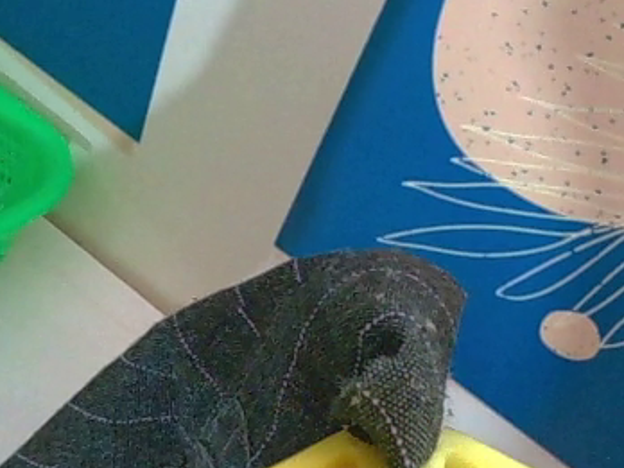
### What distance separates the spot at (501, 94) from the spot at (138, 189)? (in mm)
297

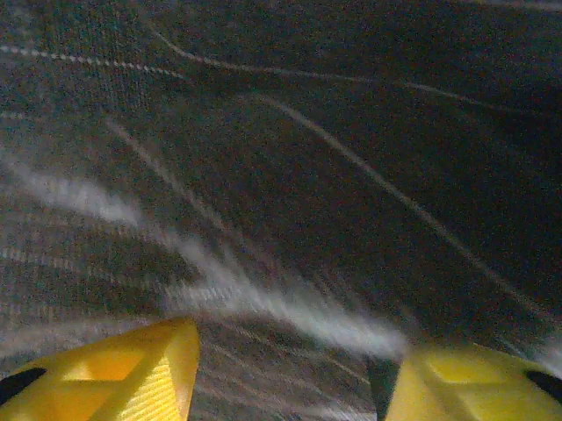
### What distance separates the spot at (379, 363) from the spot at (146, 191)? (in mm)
72

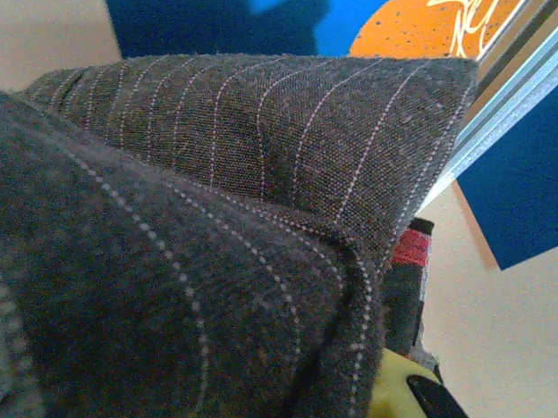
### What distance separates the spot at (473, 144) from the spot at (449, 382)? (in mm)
260

